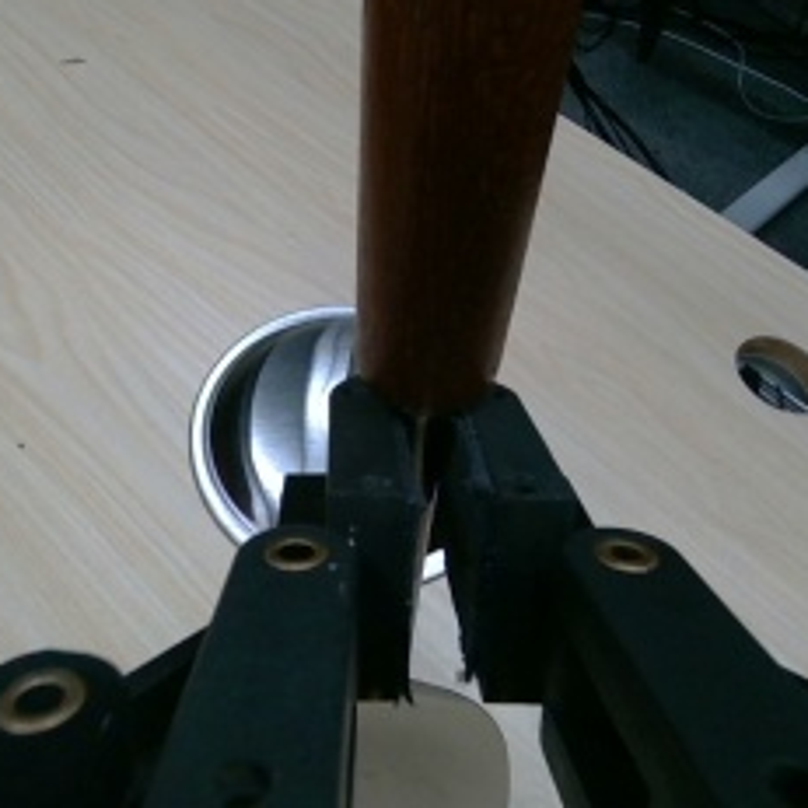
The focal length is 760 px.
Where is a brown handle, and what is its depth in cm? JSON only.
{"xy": [470, 29], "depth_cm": 6.5}
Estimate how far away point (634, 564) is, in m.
0.071
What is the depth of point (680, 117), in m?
1.580
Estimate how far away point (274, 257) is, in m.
0.404
